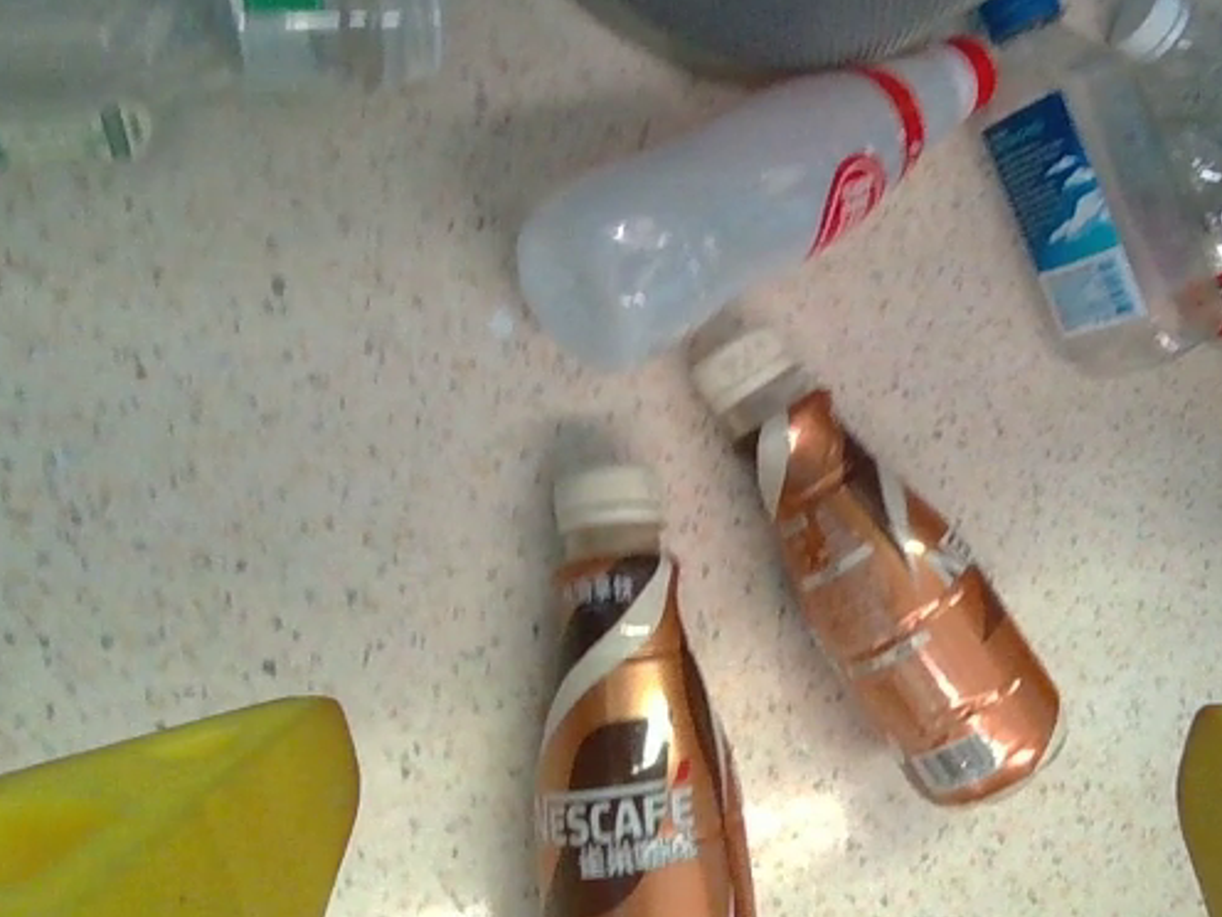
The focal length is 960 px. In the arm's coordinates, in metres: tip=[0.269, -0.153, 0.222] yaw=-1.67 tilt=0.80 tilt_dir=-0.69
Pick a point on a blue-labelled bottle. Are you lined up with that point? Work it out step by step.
Blue-labelled bottle: pixel (1072, 210)
Going straight down, the gripper lands at: (408, 625)
Error right in the picture ≈ 0.224 m
Error up in the picture ≈ 0.149 m
Picture right, in the arm's axes = (cos(yaw), sin(yaw)) = (cos(-1.67), sin(-1.67)) = (-0.099, -0.995)
Picture up, in the arm's axes = (-sin(yaw), cos(yaw)) = (0.995, -0.099)
Move = error right × picture right + error up × picture up = 0.224 × (-0.099, -0.995) + 0.149 × (0.995, -0.099) = (0.126, -0.238) m
Goal = tip + move = (0.269, -0.153) + (0.126, -0.238) = (0.395, -0.391) m
Length of the move = √(0.126² + (-0.238)²) = 0.269 m
Lined up (within 0.02 m)? 0.269 ≥ 0.02, so no
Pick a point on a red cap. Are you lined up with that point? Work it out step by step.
Red cap: pixel (981, 67)
Going straight down, the gripper lands at: (408, 625)
Error right in the picture ≈ 0.190 m
Error up in the picture ≈ 0.203 m
Picture right, in the arm's axes = (cos(yaw), sin(yaw)) = (cos(-1.67), sin(-1.67)) = (-0.099, -0.995)
Picture up, in the arm's axes = (-sin(yaw), cos(yaw)) = (0.995, -0.099)
Move = error right × picture right + error up × picture up = 0.190 × (-0.099, -0.995) + 0.203 × (0.995, -0.099) = (0.183, -0.209) m
Goal = tip + move = (0.269, -0.153) + (0.183, -0.209) = (0.452, -0.362) m
Length of the move = √(0.183² + (-0.209)²) = 0.278 m
Lined up (within 0.02 m)? 0.278 ≥ 0.02, so no
